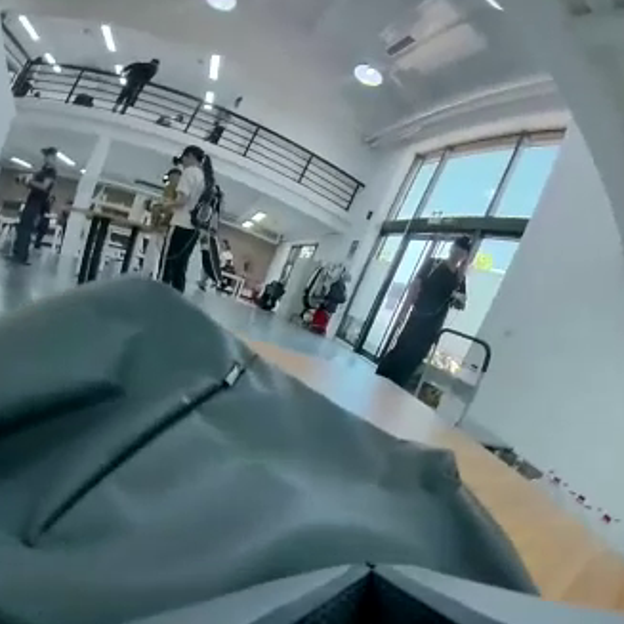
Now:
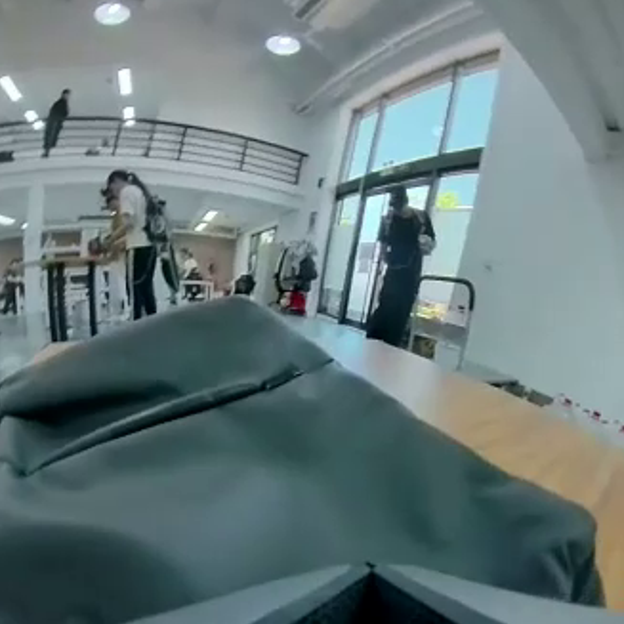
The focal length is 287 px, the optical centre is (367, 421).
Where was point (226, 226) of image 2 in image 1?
[271, 230]
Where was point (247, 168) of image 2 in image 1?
[305, 183]
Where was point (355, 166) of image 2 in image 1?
[406, 208]
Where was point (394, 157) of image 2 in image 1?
[443, 208]
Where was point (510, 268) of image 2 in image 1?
[528, 339]
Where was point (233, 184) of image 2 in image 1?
[289, 193]
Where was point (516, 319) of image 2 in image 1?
[523, 389]
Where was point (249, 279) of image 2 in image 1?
[279, 286]
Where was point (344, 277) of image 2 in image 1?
[369, 309]
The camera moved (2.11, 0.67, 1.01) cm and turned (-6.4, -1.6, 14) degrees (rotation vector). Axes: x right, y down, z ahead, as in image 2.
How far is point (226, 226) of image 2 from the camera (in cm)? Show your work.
Match in image 1: (271, 230)
Lens distortion: too large to triangulate
Estimated depth ≈ 581.9 cm
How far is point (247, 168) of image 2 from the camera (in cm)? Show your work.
Match in image 1: (305, 183)
Lens distortion: too large to triangulate
Estimated depth ≈ 431.2 cm
